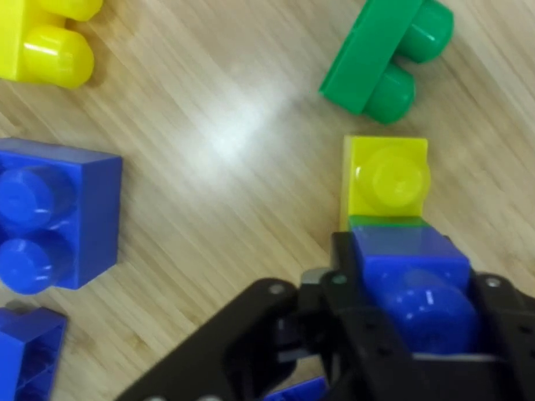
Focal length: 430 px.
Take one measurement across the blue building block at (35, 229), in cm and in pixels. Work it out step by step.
Physical size ≈ 7.6 cm
Edges: (35, 142), (35, 293)
Size in pixels = 293 − 142 = 151 px
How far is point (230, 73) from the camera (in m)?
0.216
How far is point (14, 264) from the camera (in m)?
0.190
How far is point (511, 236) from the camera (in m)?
0.229
